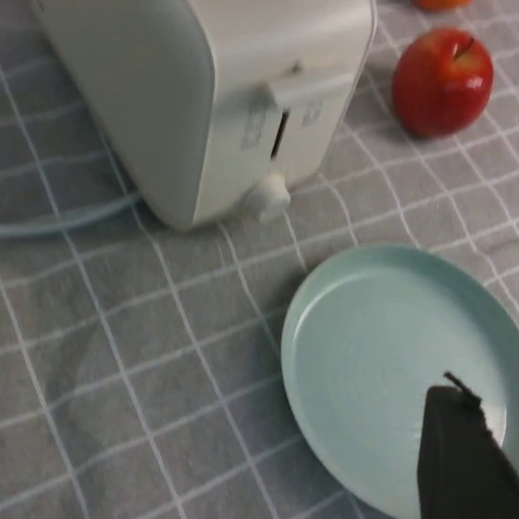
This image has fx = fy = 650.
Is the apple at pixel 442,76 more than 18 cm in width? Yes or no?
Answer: no
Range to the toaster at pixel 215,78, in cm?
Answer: 31.4 cm
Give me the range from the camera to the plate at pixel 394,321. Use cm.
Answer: 46.4 cm
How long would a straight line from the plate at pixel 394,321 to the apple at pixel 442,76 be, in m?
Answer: 0.193 m
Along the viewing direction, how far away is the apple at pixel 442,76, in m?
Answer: 0.500 m
